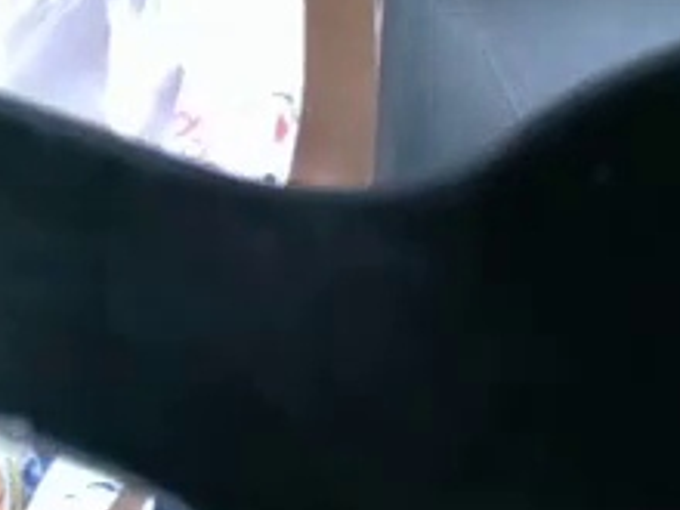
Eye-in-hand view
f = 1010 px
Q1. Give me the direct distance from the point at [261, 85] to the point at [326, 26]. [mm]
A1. 96mm

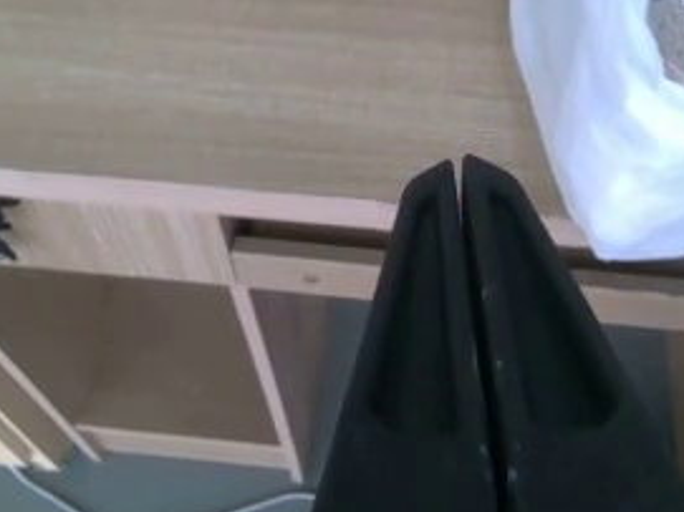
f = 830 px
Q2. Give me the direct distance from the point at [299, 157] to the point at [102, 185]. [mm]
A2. 118mm

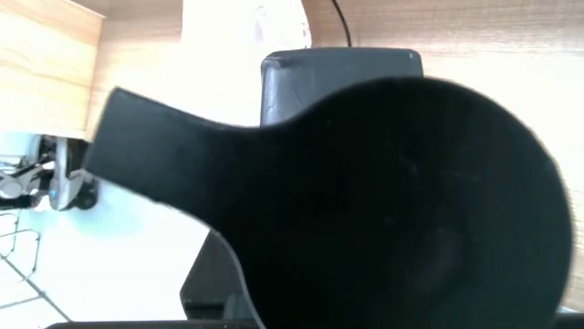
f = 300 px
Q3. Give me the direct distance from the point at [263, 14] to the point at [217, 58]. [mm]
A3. 116mm

